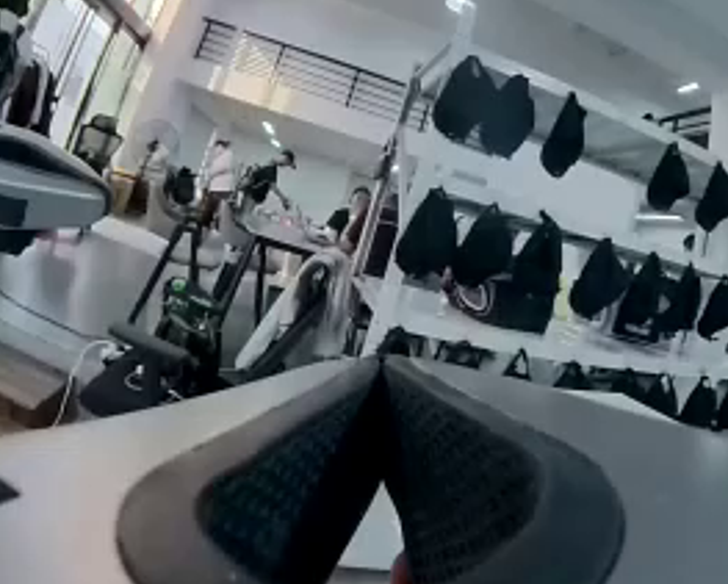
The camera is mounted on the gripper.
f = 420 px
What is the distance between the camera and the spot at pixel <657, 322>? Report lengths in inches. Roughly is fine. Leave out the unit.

58

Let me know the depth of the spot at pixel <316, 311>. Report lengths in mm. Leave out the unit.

1402

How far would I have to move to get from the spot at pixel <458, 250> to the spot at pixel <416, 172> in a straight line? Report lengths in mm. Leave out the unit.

266

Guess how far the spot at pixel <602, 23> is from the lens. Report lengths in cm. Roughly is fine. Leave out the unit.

184

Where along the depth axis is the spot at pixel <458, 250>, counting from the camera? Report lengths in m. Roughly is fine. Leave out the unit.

1.25

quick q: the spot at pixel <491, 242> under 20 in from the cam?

no

